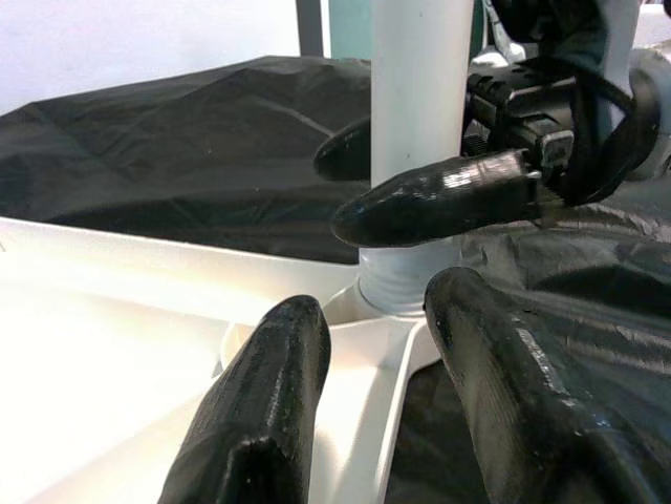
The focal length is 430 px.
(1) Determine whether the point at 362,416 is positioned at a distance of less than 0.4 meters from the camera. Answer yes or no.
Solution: yes
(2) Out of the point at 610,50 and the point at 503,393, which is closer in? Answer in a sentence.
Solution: It looks like the point at 503,393 is nearer.
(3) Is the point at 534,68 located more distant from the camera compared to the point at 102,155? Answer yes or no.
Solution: no
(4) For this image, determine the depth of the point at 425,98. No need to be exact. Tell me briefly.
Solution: Maybe 0.15 meters.
